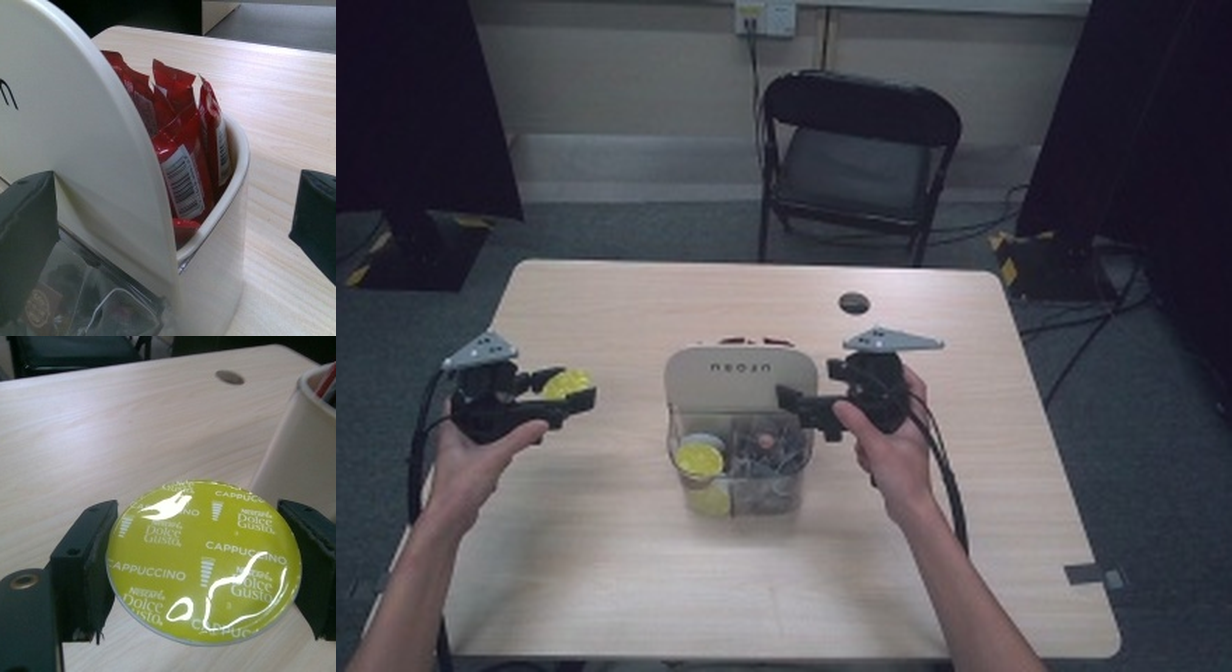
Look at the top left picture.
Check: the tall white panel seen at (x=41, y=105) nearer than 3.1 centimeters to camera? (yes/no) No
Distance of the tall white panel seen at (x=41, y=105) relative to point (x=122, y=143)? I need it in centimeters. ~2.3 centimeters
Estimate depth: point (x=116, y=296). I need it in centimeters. The depth is 12.4 centimeters.
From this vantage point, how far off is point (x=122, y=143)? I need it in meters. 0.070 meters.
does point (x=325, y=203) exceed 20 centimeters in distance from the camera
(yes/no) No
